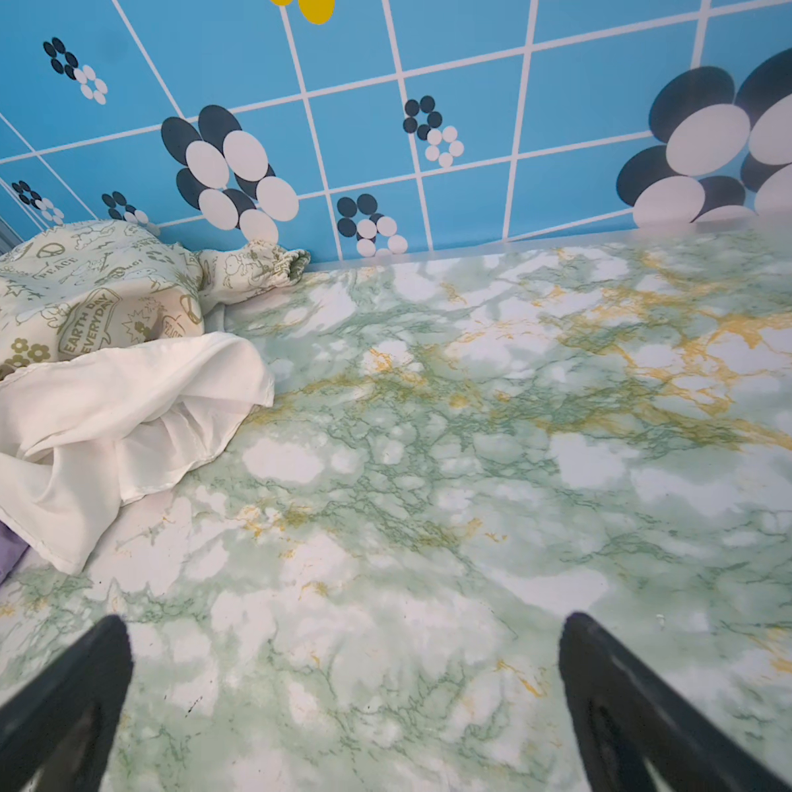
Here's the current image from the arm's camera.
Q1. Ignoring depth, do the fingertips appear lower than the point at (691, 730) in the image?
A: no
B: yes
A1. A

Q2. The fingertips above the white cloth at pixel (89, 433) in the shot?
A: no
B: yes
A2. A

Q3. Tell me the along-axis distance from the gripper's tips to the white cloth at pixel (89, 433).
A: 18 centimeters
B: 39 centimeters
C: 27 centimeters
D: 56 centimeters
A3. C

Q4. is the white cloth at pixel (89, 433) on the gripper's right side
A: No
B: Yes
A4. A

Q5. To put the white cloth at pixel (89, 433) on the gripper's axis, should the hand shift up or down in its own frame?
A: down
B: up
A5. A

